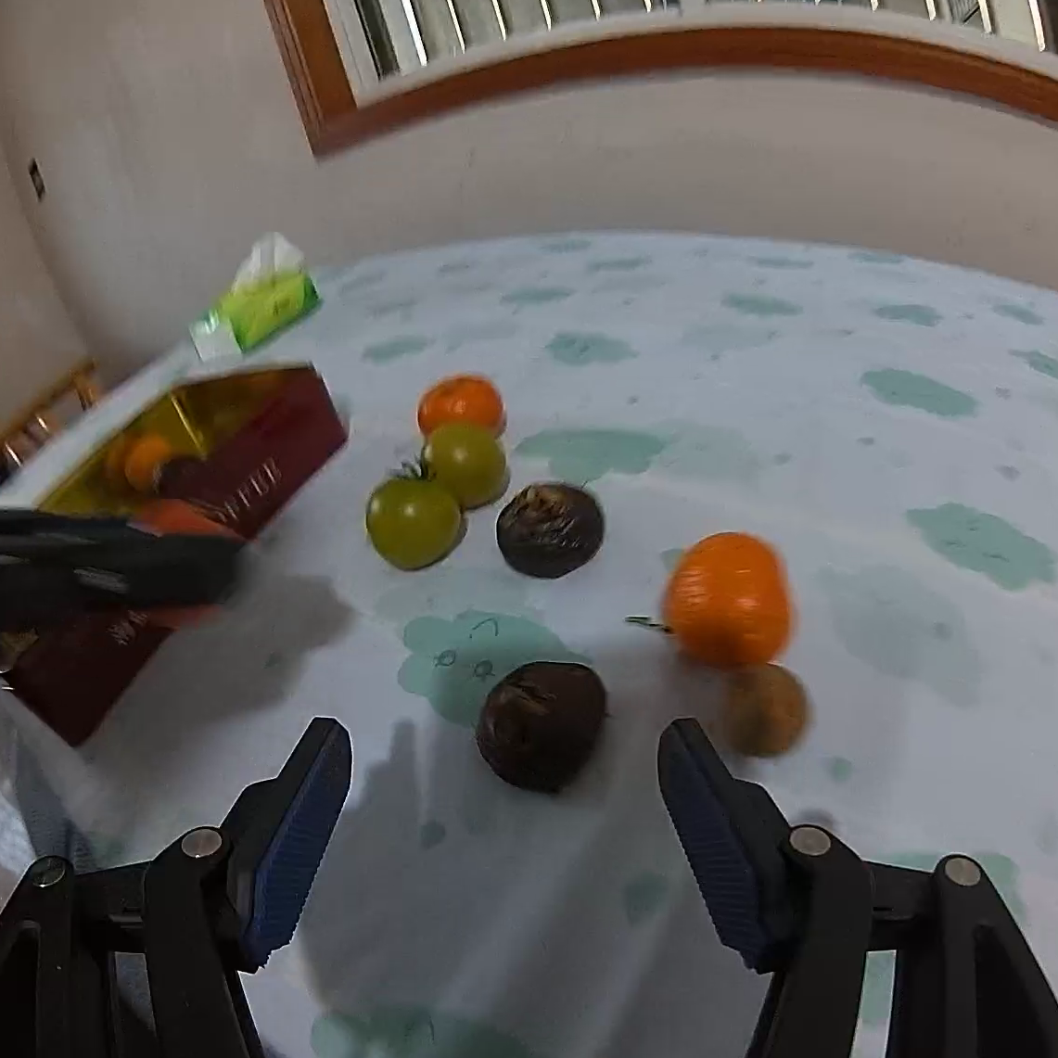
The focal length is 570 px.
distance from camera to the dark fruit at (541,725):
0.140 m
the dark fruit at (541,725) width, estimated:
0.033 m
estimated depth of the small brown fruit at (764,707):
0.128 m
